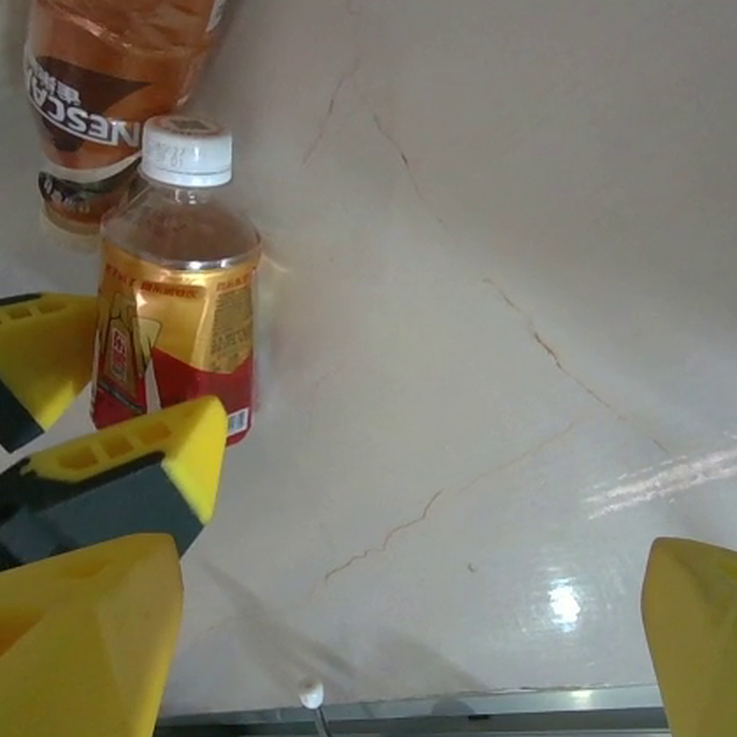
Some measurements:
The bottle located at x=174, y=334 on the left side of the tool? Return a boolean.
true
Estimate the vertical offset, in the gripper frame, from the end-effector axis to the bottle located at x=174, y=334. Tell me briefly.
Move the gripper 4.3 centimetres down.
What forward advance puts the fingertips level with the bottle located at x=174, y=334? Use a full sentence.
The approach-axis offset between the TCP and the bottle located at x=174, y=334 is 15.1 centimetres.
